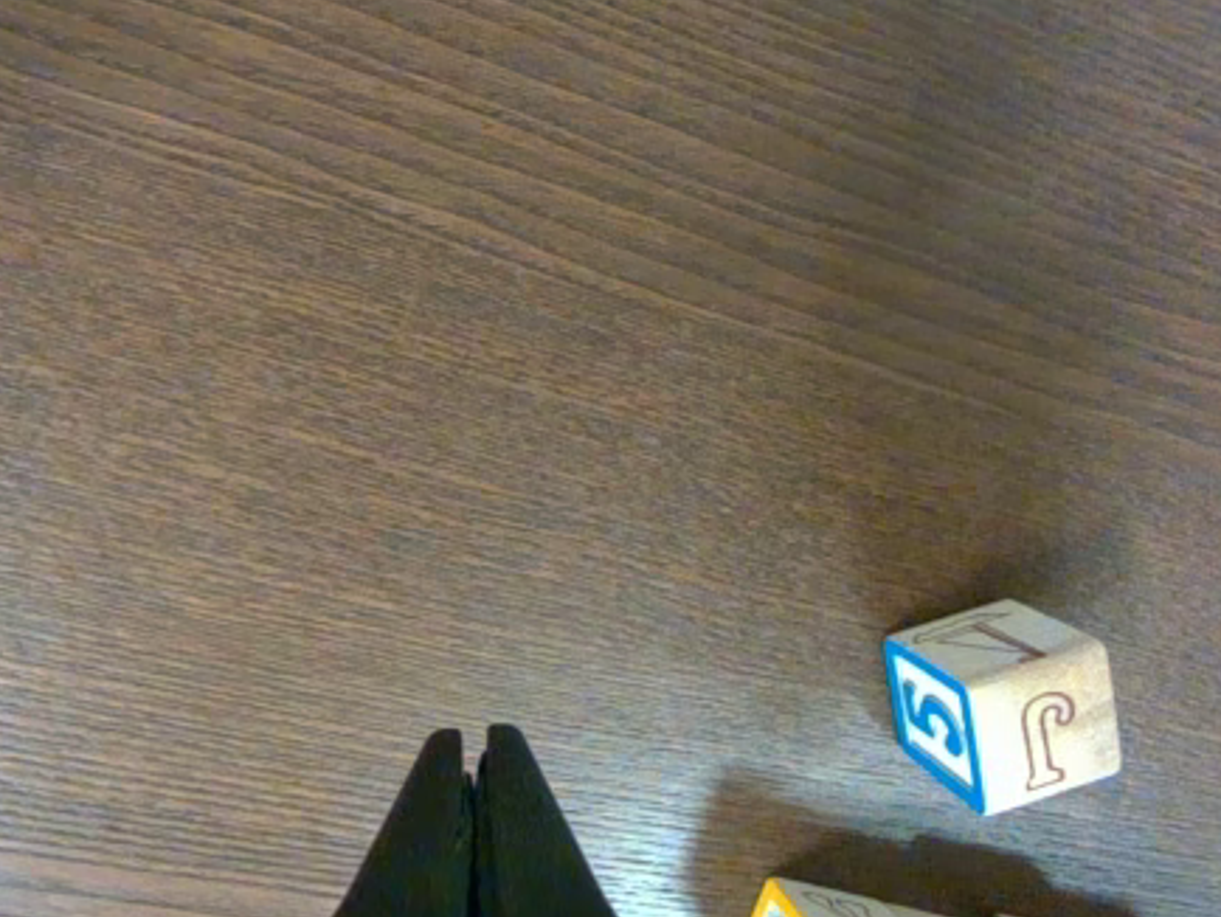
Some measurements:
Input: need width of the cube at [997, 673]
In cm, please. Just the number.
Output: 4.4
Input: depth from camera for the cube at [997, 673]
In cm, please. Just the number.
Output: 17.8
